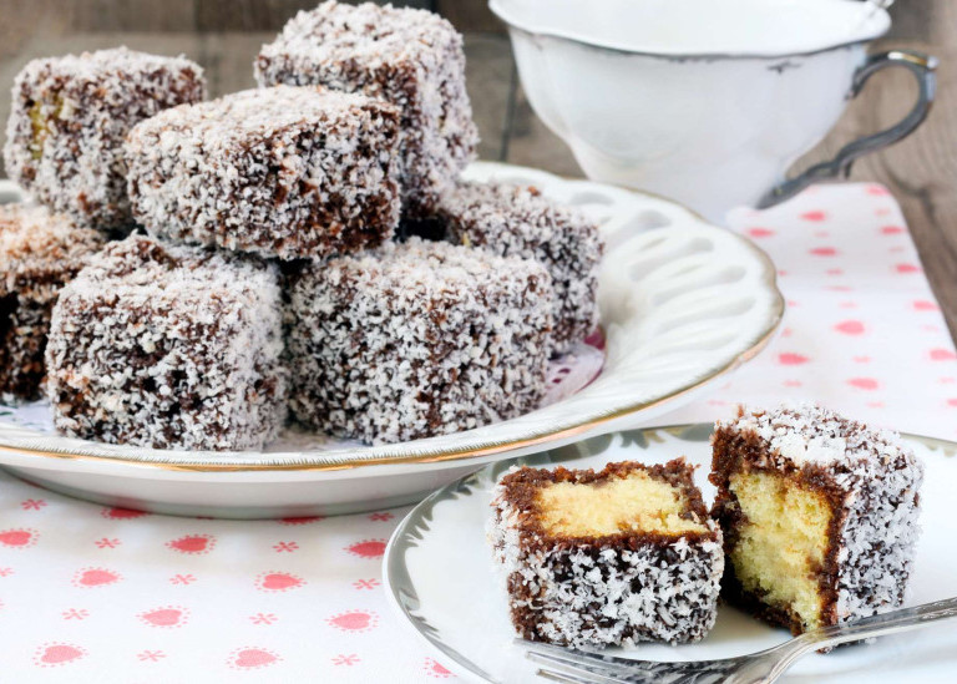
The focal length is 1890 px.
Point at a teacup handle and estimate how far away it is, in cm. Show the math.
Pixel: (872, 140)
Edge pixels: (759, 208), (936, 57)
Size in the image = √((936 - 759)² + (208 - 57)²) = 233 px
Real size ≈ 5.0 cm
Distance = focal length · real size / size in the image = 1890 · 5.0 / 233 = 40.6 cm
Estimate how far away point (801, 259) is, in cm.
41.2
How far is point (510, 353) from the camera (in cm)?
32.5
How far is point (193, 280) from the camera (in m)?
0.316
